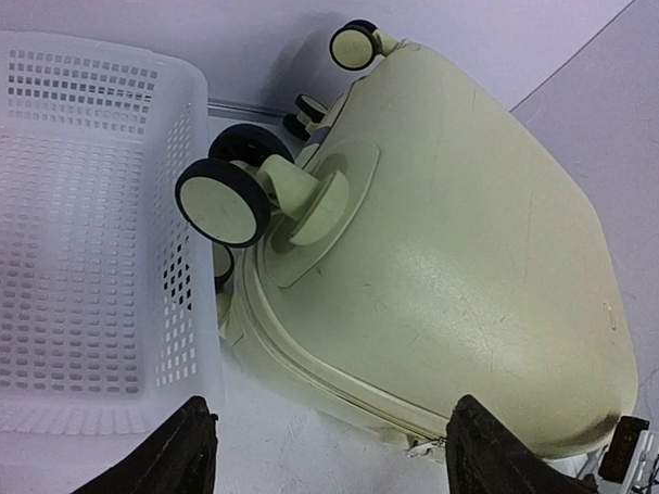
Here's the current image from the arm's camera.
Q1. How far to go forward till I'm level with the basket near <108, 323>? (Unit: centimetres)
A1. The basket near <108, 323> is 14.8cm ahead.

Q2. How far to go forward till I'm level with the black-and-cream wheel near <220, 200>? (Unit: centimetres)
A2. The black-and-cream wheel near <220, 200> is 10.6cm ahead.

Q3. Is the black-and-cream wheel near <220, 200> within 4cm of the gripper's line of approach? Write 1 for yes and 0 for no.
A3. 0

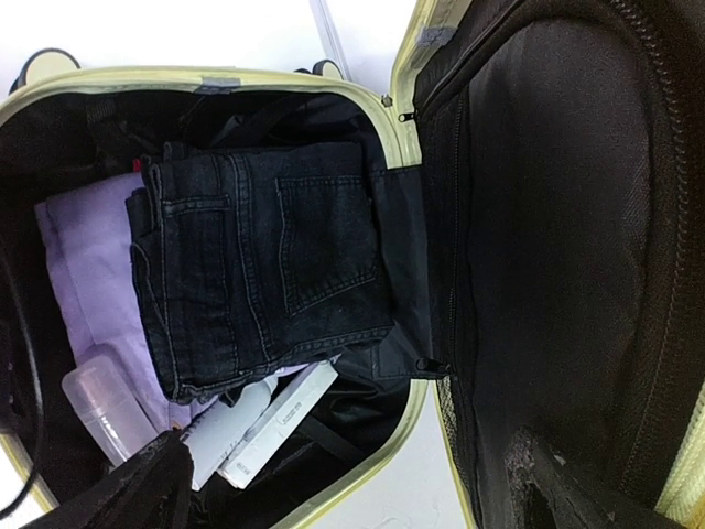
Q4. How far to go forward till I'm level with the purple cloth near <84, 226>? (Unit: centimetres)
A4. The purple cloth near <84, 226> is 16.9cm ahead.

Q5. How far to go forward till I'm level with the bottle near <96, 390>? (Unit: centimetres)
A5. The bottle near <96, 390> is 11.1cm ahead.

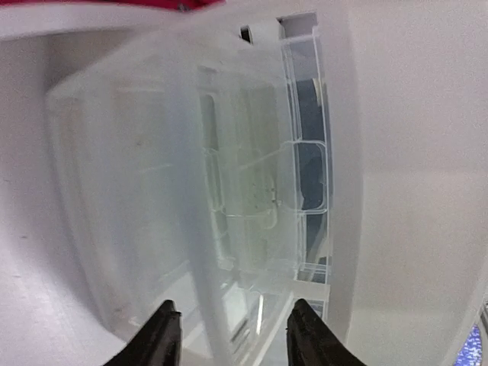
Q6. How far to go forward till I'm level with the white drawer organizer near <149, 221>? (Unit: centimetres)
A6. The white drawer organizer near <149, 221> is 16.1cm ahead.

